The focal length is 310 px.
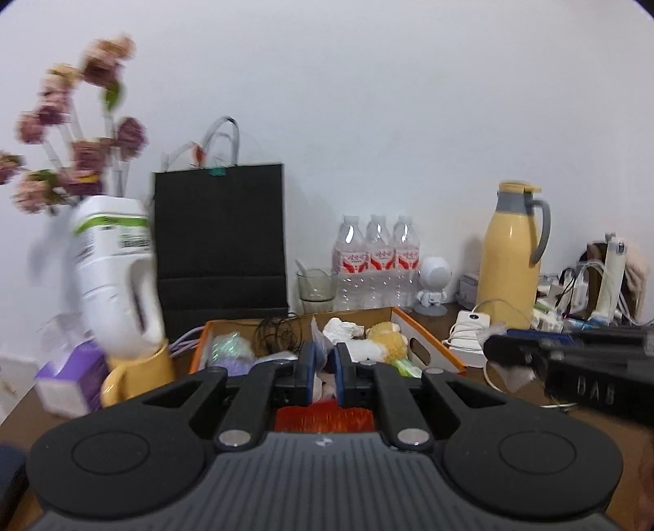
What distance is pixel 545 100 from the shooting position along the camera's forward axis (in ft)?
2.164

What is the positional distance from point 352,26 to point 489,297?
686mm

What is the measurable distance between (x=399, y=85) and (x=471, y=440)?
73.5cm

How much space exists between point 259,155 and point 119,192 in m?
0.295

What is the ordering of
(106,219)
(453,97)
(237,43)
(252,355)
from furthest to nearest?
(453,97) → (237,43) → (252,355) → (106,219)

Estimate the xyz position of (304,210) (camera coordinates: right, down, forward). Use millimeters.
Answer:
(-45, -136, 643)

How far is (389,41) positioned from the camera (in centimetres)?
56.2

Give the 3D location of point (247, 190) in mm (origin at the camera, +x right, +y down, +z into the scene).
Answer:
(-137, -146, 510)

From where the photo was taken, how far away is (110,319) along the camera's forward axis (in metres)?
0.300

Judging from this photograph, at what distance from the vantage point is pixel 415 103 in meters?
0.615

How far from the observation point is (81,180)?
0.354 meters

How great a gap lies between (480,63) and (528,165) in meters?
0.325

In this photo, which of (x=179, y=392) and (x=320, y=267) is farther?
(x=320, y=267)

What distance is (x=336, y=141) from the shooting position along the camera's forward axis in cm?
61.4

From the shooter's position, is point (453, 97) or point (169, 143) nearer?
point (169, 143)

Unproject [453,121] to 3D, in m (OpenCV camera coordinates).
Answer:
(0.314, -0.377, 0.640)

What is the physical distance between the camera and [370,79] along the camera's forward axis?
0.585 meters

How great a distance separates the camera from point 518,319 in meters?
0.541

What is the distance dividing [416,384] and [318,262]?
1.934 ft

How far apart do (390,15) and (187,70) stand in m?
0.501

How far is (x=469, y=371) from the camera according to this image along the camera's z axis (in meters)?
0.444

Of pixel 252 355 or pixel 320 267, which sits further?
pixel 320 267

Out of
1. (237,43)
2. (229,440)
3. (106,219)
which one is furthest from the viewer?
(237,43)
